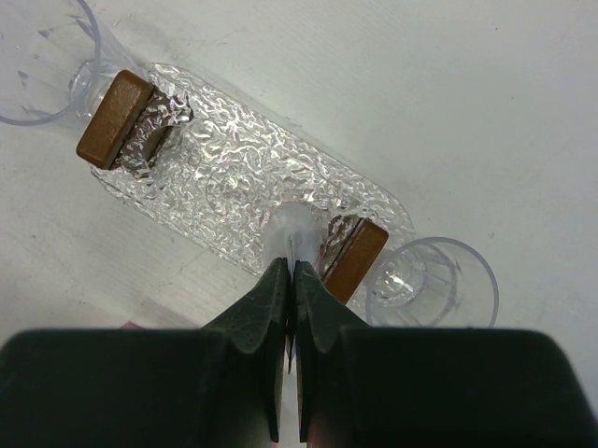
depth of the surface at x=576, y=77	309 mm
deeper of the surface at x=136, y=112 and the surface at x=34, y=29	the surface at x=34, y=29
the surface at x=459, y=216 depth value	315 mm
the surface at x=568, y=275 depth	326 mm
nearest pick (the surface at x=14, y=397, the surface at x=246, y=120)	the surface at x=14, y=397
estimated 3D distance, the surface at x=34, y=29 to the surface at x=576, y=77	443 mm
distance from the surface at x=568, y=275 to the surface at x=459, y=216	117 mm
